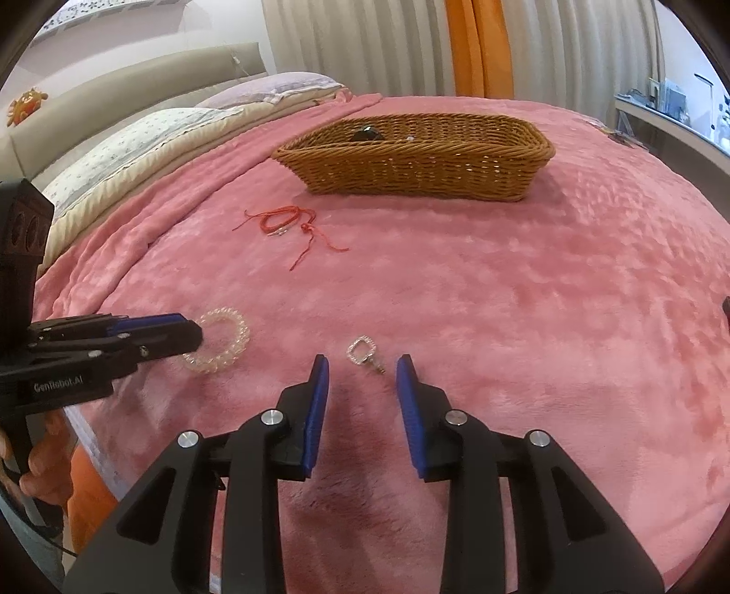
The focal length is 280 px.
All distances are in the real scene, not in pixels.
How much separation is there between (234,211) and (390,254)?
23.0 cm

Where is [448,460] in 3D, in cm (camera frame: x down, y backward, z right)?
(4.3, -6.3, 2.2)

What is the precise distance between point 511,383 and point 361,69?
7.364 ft

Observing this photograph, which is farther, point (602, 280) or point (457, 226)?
point (457, 226)

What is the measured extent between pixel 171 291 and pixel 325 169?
0.631 ft

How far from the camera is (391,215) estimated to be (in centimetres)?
23.9

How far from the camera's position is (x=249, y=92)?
765mm

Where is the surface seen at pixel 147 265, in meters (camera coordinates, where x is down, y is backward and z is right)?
(-0.038, -0.263, -0.260)

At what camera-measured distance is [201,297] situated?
19.8cm

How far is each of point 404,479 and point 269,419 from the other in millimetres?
58

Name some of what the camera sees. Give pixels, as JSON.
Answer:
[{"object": "clear bead bracelet", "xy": [225, 341]}]

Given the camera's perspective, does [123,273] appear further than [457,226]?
Yes

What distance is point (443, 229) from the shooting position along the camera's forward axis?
0.693 feet

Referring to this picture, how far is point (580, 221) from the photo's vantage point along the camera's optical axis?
7.75 inches

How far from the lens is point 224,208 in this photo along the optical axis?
33.6 cm

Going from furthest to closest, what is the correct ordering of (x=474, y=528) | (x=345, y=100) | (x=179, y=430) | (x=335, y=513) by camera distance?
(x=345, y=100) > (x=179, y=430) > (x=335, y=513) > (x=474, y=528)

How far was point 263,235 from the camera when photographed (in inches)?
9.95

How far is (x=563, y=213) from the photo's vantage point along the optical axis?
20.8 cm
